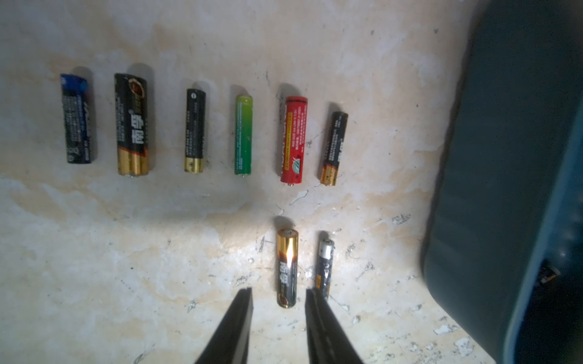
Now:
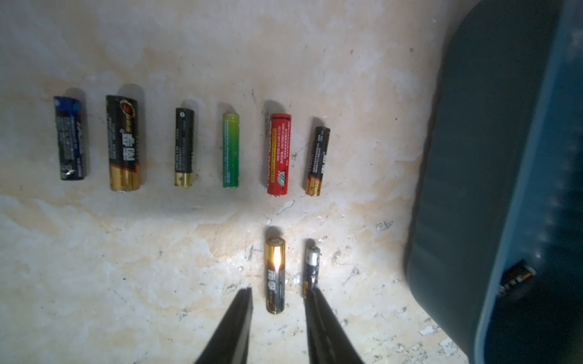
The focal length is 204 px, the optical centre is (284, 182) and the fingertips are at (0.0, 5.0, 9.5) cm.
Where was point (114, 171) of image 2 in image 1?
[122, 155]
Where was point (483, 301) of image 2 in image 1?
[519, 298]
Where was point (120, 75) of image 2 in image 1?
[129, 53]
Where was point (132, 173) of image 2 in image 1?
[141, 157]
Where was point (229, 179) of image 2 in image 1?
[241, 165]
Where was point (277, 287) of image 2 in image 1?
[289, 280]
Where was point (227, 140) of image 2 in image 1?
[240, 124]
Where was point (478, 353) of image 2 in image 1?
[508, 353]
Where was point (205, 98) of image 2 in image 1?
[217, 80]
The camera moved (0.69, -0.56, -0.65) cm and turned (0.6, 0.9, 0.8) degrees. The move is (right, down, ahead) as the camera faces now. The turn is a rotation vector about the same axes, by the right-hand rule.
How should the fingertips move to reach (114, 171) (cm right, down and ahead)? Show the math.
Same point in image 1: (122, 155)
Lens distortion: small
Corrected for the turn = (122, 155) rotated by (-0.6, -0.9, -0.8) degrees = (117, 159)
Disparity in y = 159 - 171 = -12 px
Pixels from centre = 159 - 182 = -23 px
Depth = (focal length * move down - pixels from centre * move ahead) / disparity = (204 * (-0.56) - (-23) * (-0.65)) / (-12) = (-114.24 - 14.95) / (-12) = -129.19 / (-12) = 10.8 cm
Right of the camera = (x - centre x) * depth / focal length = (114 - 284) * 10.8 / 204 = -9.0 cm
Down from the camera = (y - centre y) * depth / focal length = (171 - 182) * 10.8 / 204 = -0.6 cm
From the fingertips = (right, down, depth) - fingertips = (-9.0, -0.6, 10.8) - (0.0, 5.0, 9.5) = (-9.0, -5.6, 1.3) cm
Between the fingers? no
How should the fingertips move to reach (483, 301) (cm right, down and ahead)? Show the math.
Same point in image 1: (519, 298)
Lens distortion: small
Corrected for the turn = (519, 298) rotated by (-0.6, -0.9, -0.8) degrees = (515, 296)
Disparity in x = 515 - 483 = 32 px
Pixels from centre = 515 - 284 = 231 px
Depth = (focal length * move right - pixels from centre * move ahead) / disparity = (204 * 0.69 - 231 * (-0.65)) / 32 = (140.76 - (-150.15)) / 32 = 290.91 / 32 = 9.1 cm
Right of the camera ≈ 8.9 cm
Down from the camera ≈ 5.0 cm
From the fingertips = (right, down, depth) - fingertips = (8.9, 5.0, 9.1) - (0.0, 5.0, 9.5) = (8.9, 0.0, -0.4) cm
Between the fingers? no
